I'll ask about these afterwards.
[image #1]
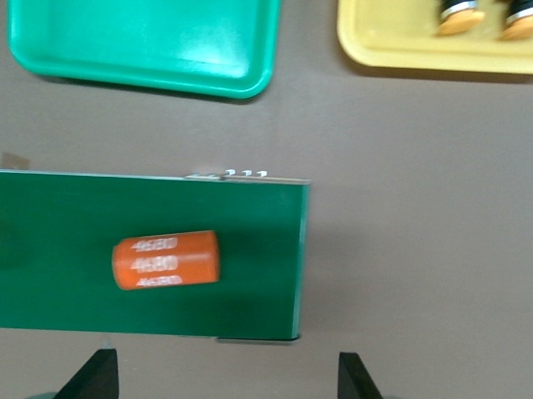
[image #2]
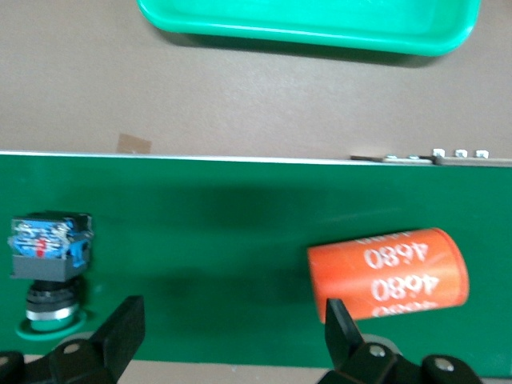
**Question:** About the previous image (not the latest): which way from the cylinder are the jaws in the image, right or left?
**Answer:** right

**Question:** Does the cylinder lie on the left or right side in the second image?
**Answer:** right

